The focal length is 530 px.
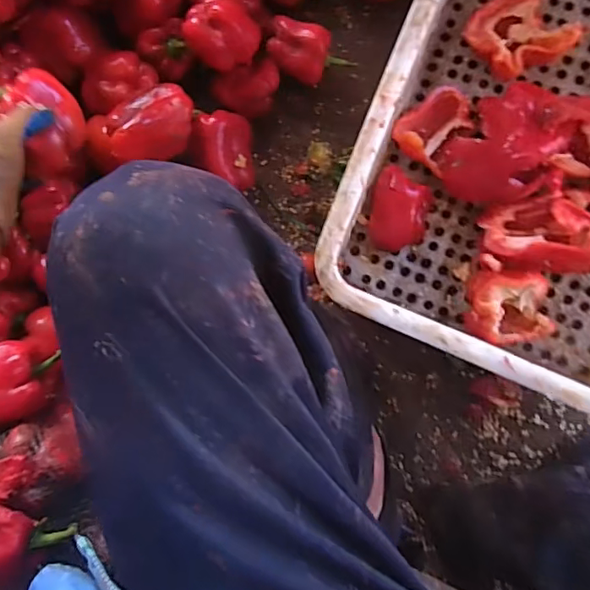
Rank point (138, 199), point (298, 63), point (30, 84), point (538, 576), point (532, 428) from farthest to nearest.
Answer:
point (532, 428)
point (298, 63)
point (538, 576)
point (30, 84)
point (138, 199)

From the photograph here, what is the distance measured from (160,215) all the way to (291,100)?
0.463 meters

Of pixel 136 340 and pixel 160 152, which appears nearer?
pixel 136 340

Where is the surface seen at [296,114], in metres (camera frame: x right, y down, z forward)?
(-0.001, -0.233, 0.658)

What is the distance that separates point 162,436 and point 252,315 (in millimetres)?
76

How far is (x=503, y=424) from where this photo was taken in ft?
2.176

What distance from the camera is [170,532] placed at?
0.308 meters

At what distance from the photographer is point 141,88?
604 millimetres

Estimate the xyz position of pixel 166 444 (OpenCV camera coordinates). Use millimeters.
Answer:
(-68, 75, 279)

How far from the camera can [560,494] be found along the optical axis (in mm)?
567

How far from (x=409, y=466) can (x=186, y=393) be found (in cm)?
46.9

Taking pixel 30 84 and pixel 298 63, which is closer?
pixel 30 84

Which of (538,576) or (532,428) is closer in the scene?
(538,576)

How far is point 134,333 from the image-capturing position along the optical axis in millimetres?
250

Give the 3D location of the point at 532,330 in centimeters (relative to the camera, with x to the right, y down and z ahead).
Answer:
(25.0, 3.2, 61.4)

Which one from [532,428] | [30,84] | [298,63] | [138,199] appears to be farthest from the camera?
[532,428]

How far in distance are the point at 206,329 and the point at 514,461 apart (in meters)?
0.525

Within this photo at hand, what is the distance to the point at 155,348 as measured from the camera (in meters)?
0.254

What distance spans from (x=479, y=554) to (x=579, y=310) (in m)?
0.273

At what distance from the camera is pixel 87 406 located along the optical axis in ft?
0.943

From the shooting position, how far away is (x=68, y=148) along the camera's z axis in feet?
1.583

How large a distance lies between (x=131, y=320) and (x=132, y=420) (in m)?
0.055

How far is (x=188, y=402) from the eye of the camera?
273 mm
